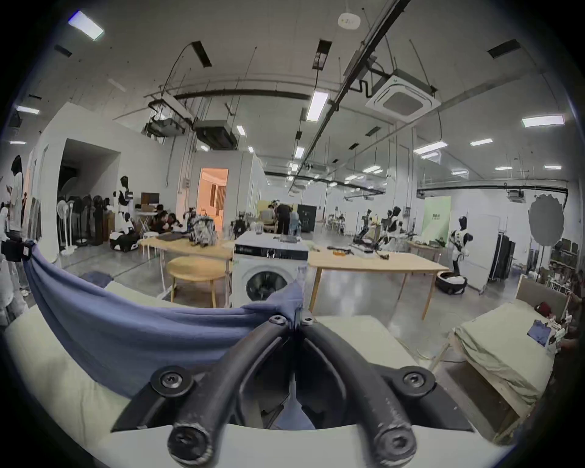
| pixel (346, 277) z distance from camera | 3.24 m |
| pixel (264, 240) z distance from camera | 1.45 m |
| pixel (337, 160) z distance from camera | 8.79 m |
| pixel (231, 204) z distance from camera | 5.87 m |
| pixel (342, 251) z distance from camera | 1.76 m |
| pixel (197, 226) z distance from camera | 1.44 m |
| pixel (390, 338) depth | 0.69 m |
| pixel (337, 160) to pixel (390, 338) dist | 9.53 m |
